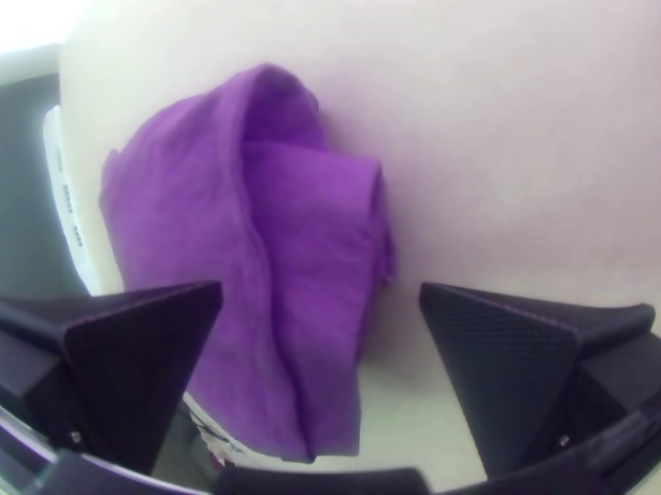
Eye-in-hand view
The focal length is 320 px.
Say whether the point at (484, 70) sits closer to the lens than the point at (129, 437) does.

no

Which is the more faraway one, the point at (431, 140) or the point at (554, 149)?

The farther one is the point at (431, 140).

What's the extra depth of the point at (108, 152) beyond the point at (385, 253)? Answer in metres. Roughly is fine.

By about 0.16m.

